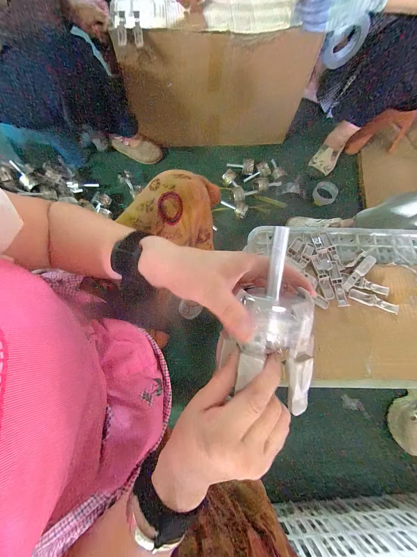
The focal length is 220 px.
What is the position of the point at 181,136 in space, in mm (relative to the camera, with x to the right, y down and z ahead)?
(-116, -597, 910)

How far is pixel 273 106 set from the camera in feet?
2.622

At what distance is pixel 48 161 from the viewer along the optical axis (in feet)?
2.852

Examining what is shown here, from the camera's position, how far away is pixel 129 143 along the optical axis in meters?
0.909

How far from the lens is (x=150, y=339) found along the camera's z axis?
37.8 centimetres

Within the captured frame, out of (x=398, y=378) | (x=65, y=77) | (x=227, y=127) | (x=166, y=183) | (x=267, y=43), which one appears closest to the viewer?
(x=166, y=183)

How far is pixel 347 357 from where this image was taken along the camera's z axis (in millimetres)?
438

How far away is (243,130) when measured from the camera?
889mm

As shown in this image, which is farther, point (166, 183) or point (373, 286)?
point (373, 286)

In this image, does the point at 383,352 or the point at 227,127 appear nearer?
the point at 383,352

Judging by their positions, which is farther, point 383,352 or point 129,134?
point 129,134

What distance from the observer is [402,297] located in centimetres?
46.0

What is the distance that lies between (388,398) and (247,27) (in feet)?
3.907

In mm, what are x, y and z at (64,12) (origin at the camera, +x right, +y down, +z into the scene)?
(-362, -667, 541)

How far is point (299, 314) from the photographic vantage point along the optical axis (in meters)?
0.173

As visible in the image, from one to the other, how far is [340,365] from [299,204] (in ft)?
2.193

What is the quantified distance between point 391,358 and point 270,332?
1.354ft

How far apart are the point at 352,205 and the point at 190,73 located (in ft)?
2.638

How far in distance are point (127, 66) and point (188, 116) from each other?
24.1cm

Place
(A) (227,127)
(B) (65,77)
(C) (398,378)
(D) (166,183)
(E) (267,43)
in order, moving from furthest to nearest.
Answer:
(A) (227,127)
(B) (65,77)
(E) (267,43)
(C) (398,378)
(D) (166,183)

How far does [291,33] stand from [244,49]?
0.420ft

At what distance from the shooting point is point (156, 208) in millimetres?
338

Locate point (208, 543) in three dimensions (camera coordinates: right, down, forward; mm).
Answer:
(0, 315, 257)
